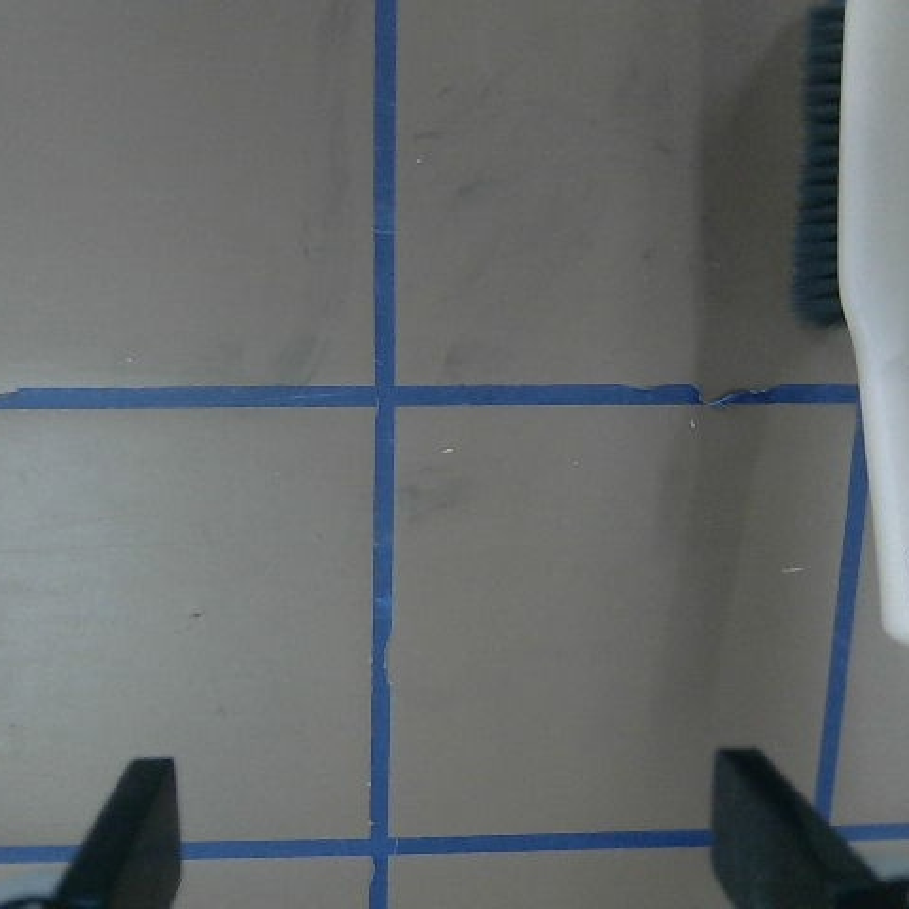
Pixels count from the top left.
> Starting from the current fingertip position, how should the arm move in the gripper frame to reach the brush near (883, 283), in cm? Roughly is fine. Just the number. Positive means right and up and forward.
(+20, +11, +22)
